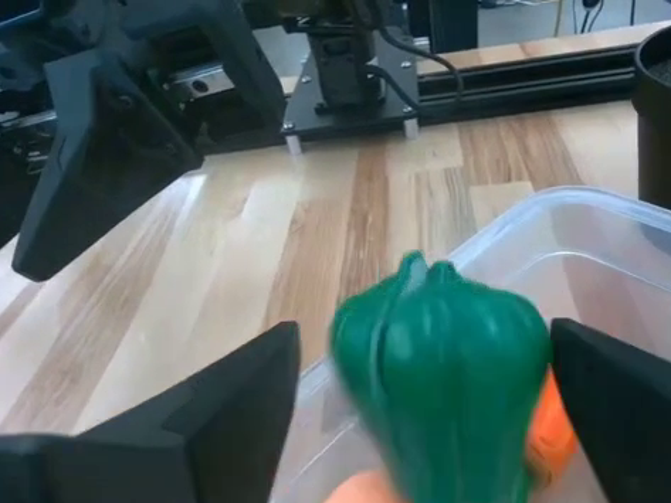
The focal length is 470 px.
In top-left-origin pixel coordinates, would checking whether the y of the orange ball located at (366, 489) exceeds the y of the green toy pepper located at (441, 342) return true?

Yes.

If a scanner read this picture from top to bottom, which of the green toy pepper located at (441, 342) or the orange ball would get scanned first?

The green toy pepper.

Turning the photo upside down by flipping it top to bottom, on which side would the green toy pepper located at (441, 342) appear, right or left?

Right.

